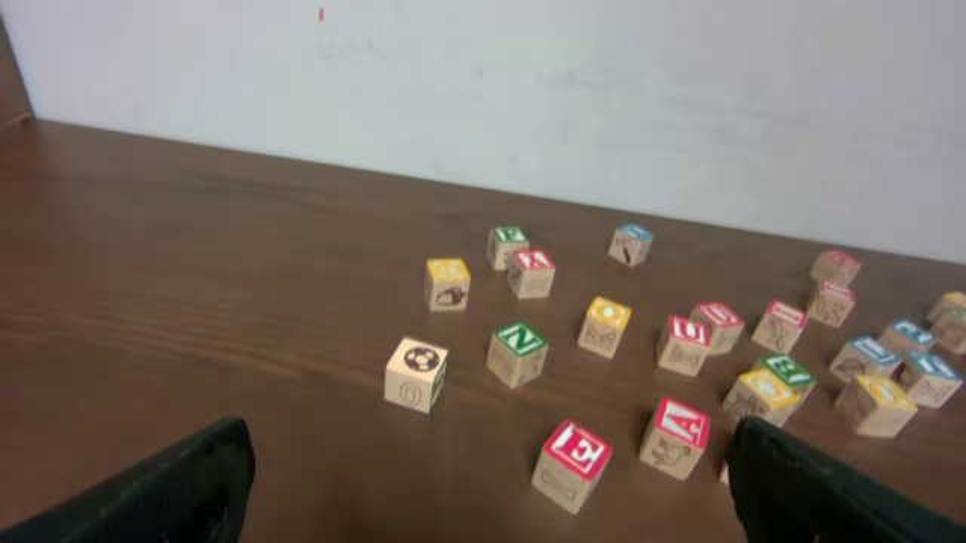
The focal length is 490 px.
Operator: Going by the picture from the wrist, should the gripper shift up or shift down to point at the wooden cube near (575, 453)?
Robot: down
Operator: What distance along the pointing axis separates the jaws from the wooden cube near (575, 453) in centimetres?
Robot: about 12.1cm
Operator: Please say if the wooden cube near (575, 453) is on the left or right of the tool.
Robot: right
Operator: If you want to line up with the yellow-faced cube near (873, 404), is it a left or a right move?
Robot: right
Operator: Would the yellow-faced cube near (873, 404) remain out ahead of the end effector after it moves 13cm forward?
Robot: yes
